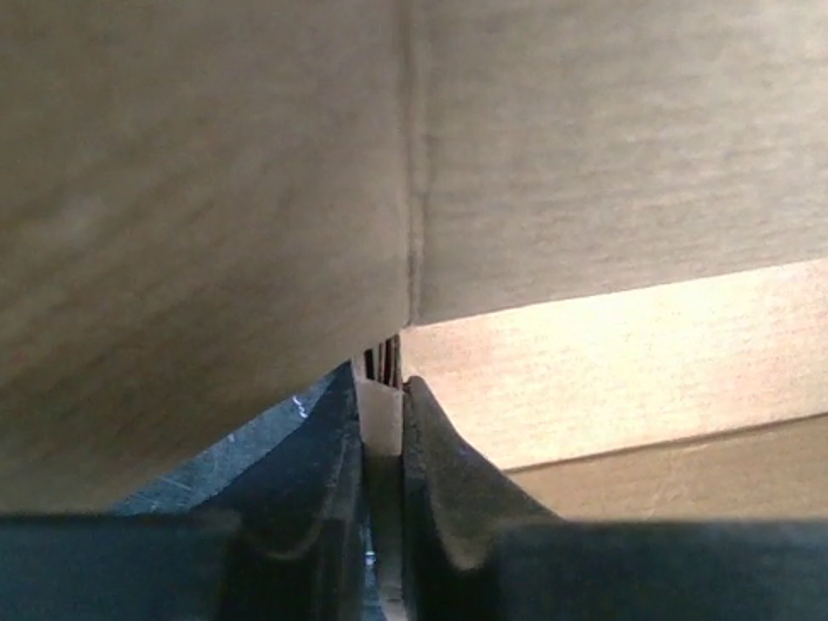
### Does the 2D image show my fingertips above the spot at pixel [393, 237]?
no

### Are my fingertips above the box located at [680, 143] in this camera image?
no

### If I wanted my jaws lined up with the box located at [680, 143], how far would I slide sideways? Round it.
right by 3 cm

